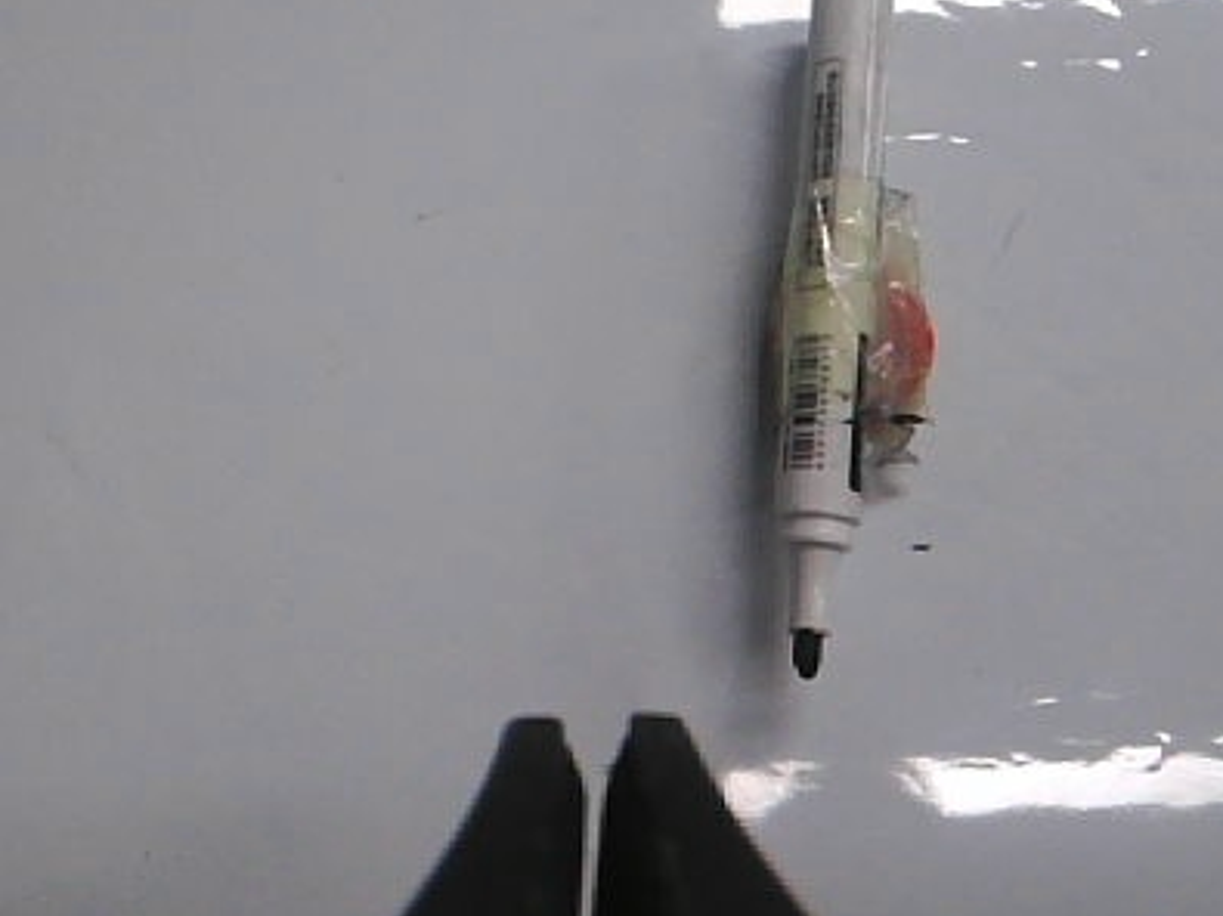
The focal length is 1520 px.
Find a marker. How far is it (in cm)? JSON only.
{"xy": [828, 314], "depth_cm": 26.1}
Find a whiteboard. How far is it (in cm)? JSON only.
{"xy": [196, 162], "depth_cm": 29.3}
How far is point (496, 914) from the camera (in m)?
0.08
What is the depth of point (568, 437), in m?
0.28
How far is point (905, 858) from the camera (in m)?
0.26
